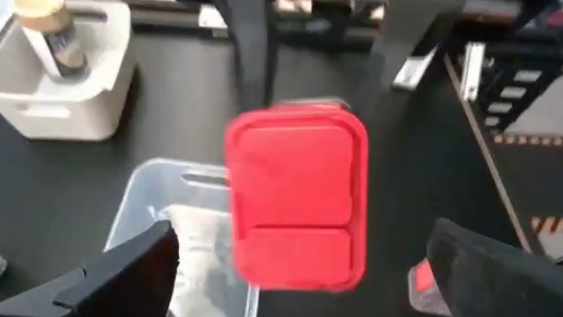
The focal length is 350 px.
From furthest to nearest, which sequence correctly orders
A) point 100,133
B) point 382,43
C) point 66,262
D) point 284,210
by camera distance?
point 100,133
point 66,262
point 382,43
point 284,210

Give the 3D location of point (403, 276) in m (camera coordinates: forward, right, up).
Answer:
(0.405, 0.140, -0.136)

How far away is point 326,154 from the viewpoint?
0.12 m

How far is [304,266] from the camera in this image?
13.0 centimetres

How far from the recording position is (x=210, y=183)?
1.229 feet

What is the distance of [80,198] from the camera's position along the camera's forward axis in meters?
0.42

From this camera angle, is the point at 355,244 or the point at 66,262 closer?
the point at 355,244

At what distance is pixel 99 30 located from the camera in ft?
1.73

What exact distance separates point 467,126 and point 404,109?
10.2 cm

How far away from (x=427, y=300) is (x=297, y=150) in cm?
31.0

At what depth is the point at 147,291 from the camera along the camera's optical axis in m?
0.08

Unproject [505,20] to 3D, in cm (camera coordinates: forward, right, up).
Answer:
(16.3, 10.0, 6.2)

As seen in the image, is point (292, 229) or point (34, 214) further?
point (34, 214)

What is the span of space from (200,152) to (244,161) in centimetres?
36.7

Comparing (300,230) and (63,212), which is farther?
(63,212)

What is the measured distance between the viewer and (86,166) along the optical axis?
1.455 feet

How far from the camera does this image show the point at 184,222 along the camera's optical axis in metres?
0.41

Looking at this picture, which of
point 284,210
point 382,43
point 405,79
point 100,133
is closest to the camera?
point 284,210

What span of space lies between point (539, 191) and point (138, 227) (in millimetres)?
1794

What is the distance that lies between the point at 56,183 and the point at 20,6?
21.7 centimetres

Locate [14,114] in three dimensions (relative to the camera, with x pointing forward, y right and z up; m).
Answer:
(0.407, -0.316, 0.052)

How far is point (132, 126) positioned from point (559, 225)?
1722 millimetres

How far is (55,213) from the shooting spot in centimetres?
40.0
